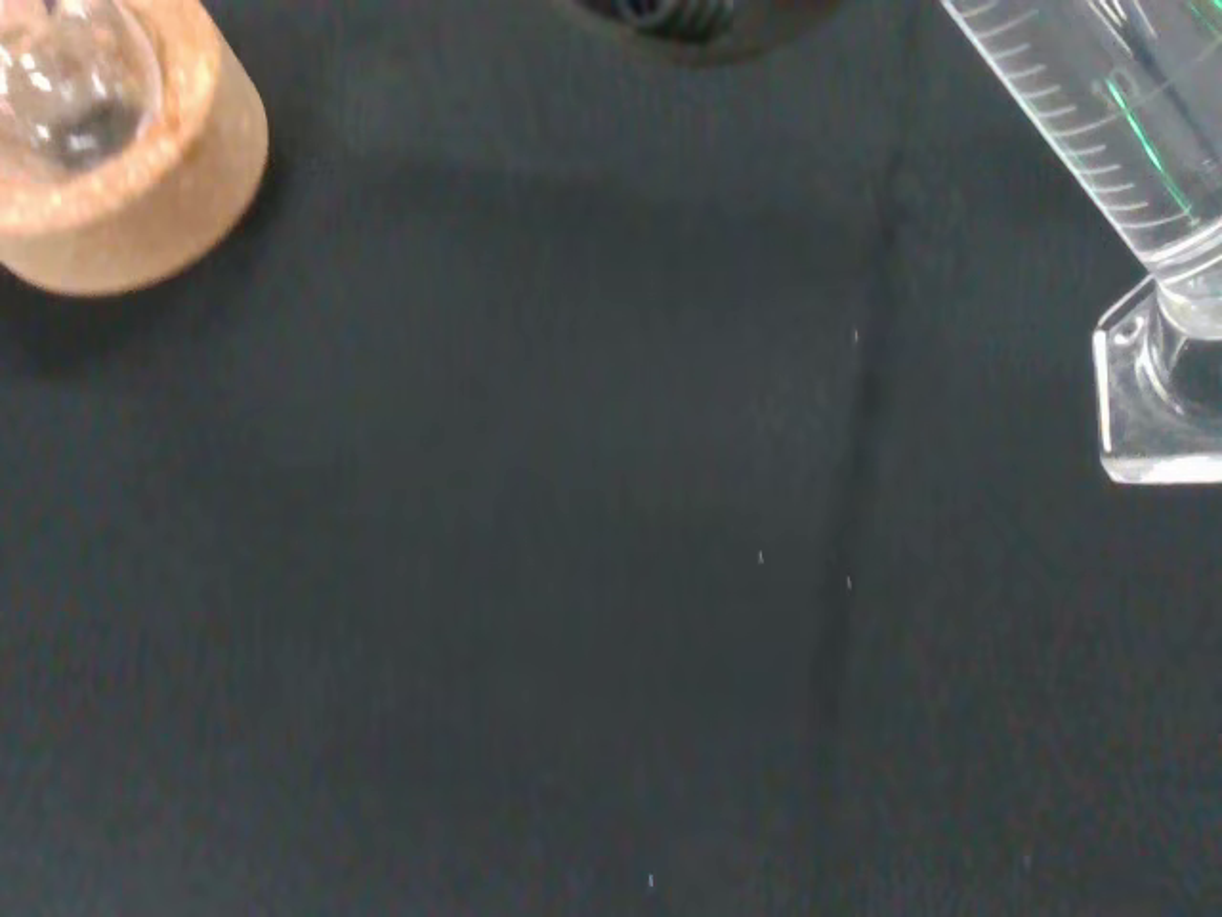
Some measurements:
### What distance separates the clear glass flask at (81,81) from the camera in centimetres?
around 26.8 centimetres

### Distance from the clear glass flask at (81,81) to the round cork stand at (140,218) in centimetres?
around 3.3 centimetres

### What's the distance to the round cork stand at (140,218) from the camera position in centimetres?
around 27.2 centimetres

